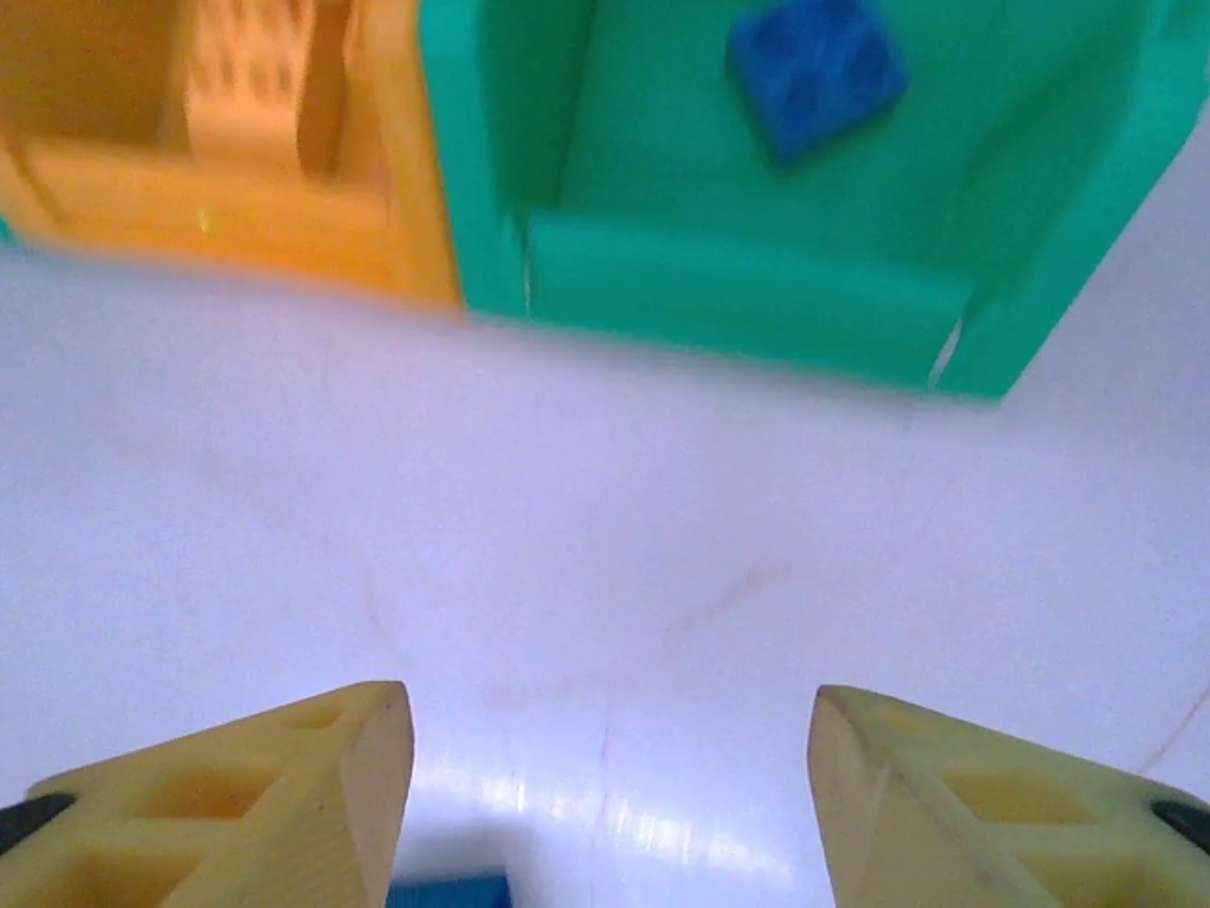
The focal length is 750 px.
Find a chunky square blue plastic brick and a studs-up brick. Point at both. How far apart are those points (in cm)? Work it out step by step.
Chunky square blue plastic brick: pixel (817, 67), depth ≈ 16.7 cm
Studs-up brick: pixel (267, 61), depth ≈ 18.6 cm
Gap across the image ≈ 13.4 cm
Depth gap = 18.6 - 16.7 = 1.9 cm
Straight-line distance = √(gap across the image² + depth gap²) = √(13.4² + 1.9²) = 13.5 cm
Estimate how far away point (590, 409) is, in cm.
20.1
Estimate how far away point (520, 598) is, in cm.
20.5
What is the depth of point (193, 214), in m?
0.171
